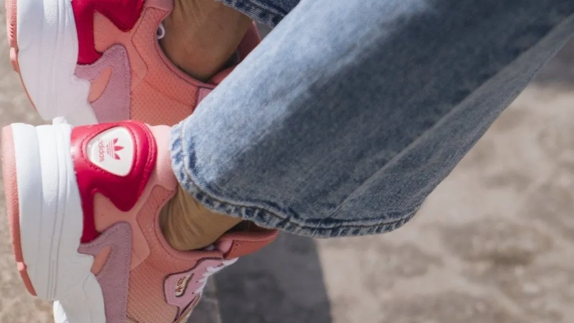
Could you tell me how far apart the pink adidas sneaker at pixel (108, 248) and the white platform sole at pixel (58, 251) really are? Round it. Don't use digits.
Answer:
Four centimetres.
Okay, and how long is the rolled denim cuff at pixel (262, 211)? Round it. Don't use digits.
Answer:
Fifteen centimetres.
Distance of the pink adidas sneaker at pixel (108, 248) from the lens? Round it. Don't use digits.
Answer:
One hundred nine centimetres.
